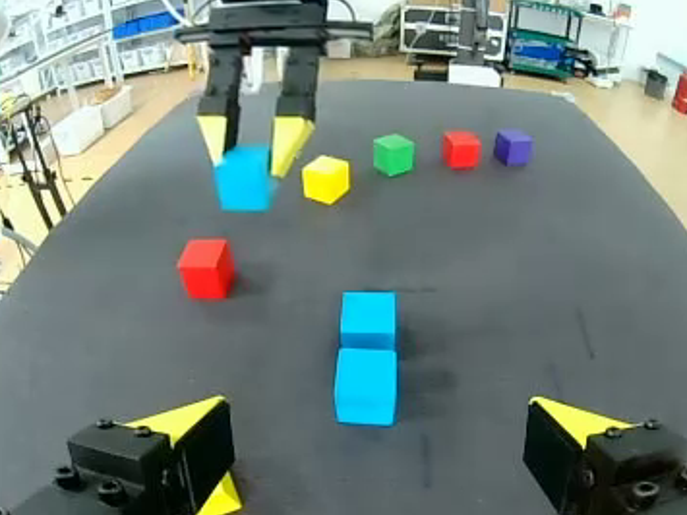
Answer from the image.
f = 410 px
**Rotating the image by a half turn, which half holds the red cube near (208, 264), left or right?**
Right.

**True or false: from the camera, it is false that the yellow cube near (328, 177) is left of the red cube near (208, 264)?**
True.

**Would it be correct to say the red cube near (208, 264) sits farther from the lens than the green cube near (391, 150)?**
No.

